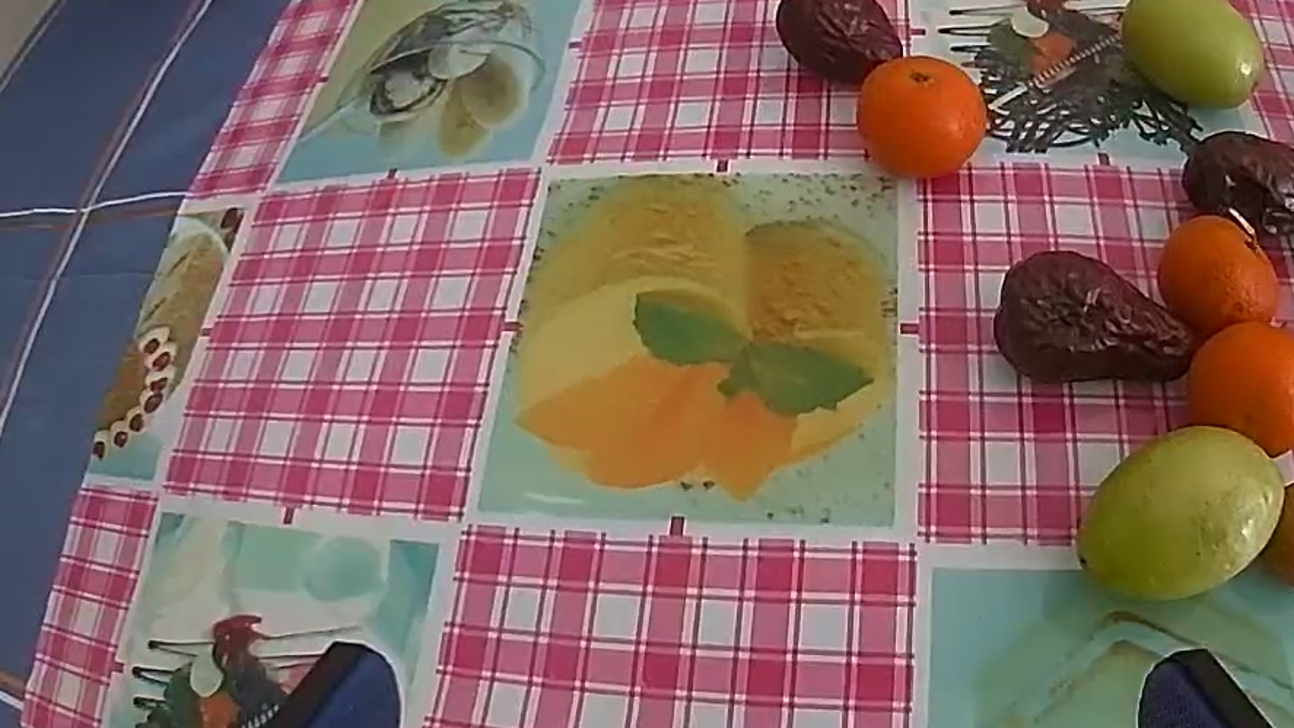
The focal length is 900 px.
Would a ruler show the dark brown wrinkled fruit @ (1075, 318) as wider than 0.06 metres? Write 1 for yes and 0 for no.
0
how far between the green fruit @ (1188, 509) and the dark brown wrinkled fruit @ (1075, 318)
roughly 0.055 metres
Work out whether the green fruit @ (1188, 509) or the dark brown wrinkled fruit @ (1075, 318) is the more distant one.
the dark brown wrinkled fruit
